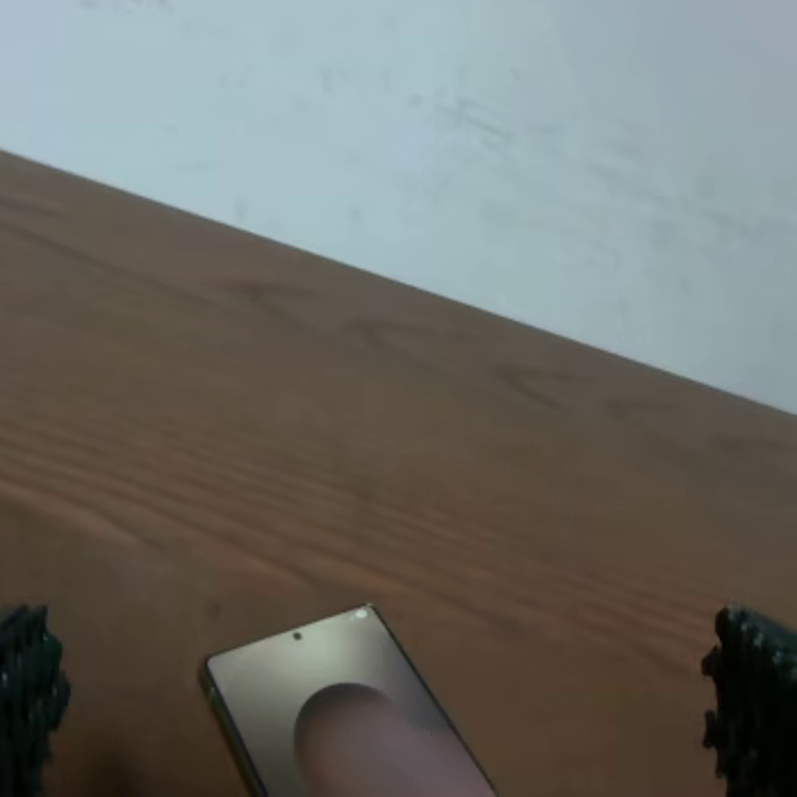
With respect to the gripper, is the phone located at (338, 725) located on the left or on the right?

left

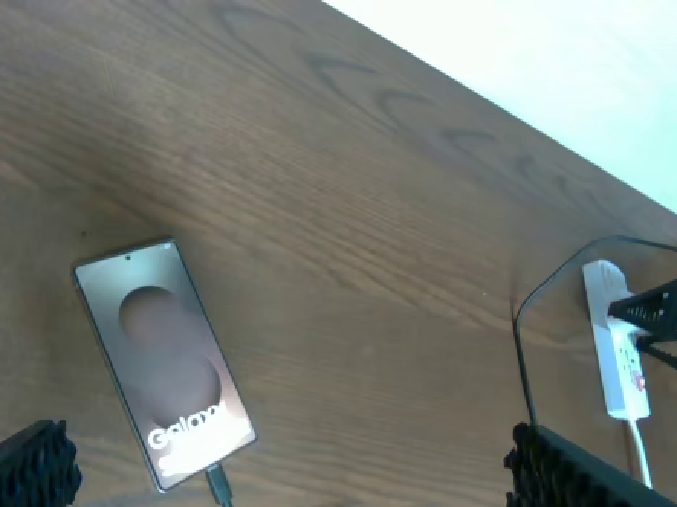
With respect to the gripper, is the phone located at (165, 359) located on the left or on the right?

left

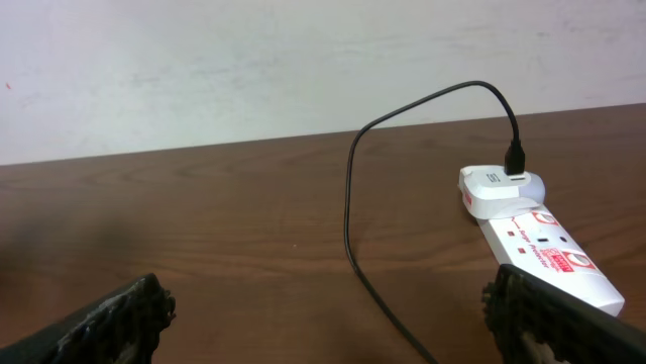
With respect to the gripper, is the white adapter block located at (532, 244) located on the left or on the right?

right

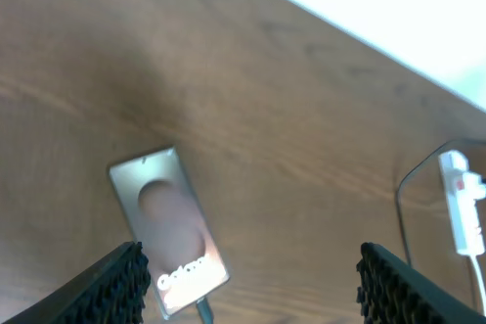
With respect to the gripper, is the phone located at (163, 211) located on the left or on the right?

left

